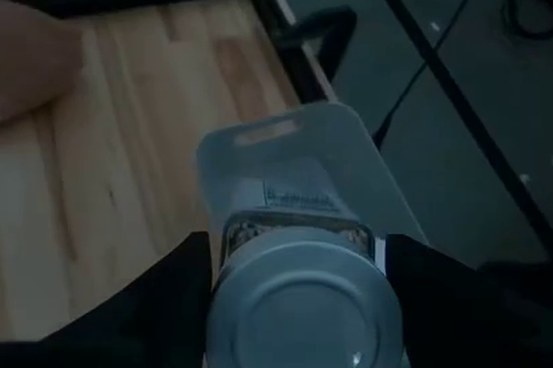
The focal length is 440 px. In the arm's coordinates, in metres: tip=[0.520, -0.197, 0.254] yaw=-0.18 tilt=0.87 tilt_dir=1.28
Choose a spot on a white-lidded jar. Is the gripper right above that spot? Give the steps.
White-lidded jar: pixel (300, 316)
Spot straight below the gripper: (308, 251)
Offset right in the picture ~ -0.004 m
Offset up in the picture ~ -0.018 m
Picture right, in the arm's axes = (cos(yaw), sin(yaw)) = (cos(-0.18), sin(-0.18)) = (0.984, -0.179)
Picture up, in the arm's axes = (-sin(yaw), cos(yaw)) = (0.179, 0.984)
Move = offset right * picture right + offset up * picture up = -0.004 * (0.984, -0.179) + (-0.018) * (0.179, 0.984) = (-0.007, -0.017) m
Goal = tip + move = (0.520, -0.197) + (-0.007, -0.017) = (0.513, -0.214) m
Length of the move = sqrt((-0.007)**2 + (-0.017)**2) = 0.018 m
Lined up (within 0.02 m)? 0.018 < 0.02, so yes
